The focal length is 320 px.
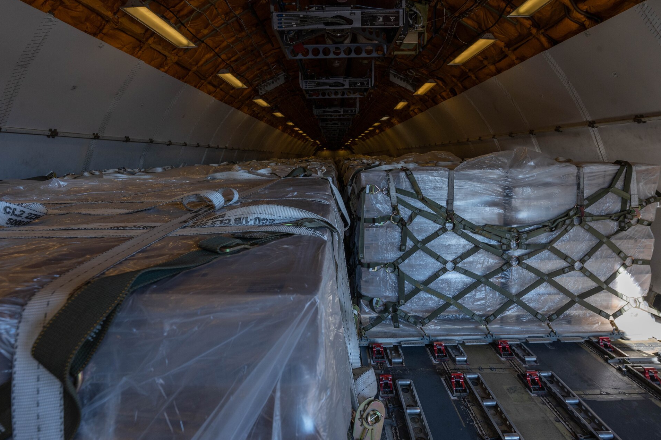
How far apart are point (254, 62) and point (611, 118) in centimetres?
879

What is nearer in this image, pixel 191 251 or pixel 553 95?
pixel 191 251

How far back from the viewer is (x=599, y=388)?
324 centimetres

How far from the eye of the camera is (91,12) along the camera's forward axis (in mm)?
5160

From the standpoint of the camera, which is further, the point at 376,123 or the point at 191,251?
the point at 376,123

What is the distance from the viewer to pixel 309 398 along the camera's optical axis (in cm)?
79

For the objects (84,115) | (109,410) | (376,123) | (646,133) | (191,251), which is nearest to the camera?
(109,410)

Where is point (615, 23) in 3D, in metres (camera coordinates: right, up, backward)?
(4.09, 2.82, -4.50)

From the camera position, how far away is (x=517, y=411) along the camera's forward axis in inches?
117

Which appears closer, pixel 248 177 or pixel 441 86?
pixel 248 177

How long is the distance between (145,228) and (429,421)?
2.87 metres

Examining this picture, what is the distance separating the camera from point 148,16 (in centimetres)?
500

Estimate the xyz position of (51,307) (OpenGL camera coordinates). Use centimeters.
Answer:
(-62, -20, -72)

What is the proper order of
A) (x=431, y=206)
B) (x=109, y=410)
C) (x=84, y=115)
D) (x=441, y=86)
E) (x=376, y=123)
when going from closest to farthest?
(x=109, y=410) → (x=431, y=206) → (x=84, y=115) → (x=441, y=86) → (x=376, y=123)

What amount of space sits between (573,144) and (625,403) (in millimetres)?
5403

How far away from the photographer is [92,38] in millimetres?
5360

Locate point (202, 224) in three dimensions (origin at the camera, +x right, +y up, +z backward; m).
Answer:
(-0.55, -0.02, -1.39)

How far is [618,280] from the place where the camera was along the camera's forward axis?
3.75 meters

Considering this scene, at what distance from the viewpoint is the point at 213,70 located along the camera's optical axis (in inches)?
356

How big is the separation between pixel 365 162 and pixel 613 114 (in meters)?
4.44

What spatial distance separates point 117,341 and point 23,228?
112 cm

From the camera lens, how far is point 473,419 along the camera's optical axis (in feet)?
9.50

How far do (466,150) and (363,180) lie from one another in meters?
10.4
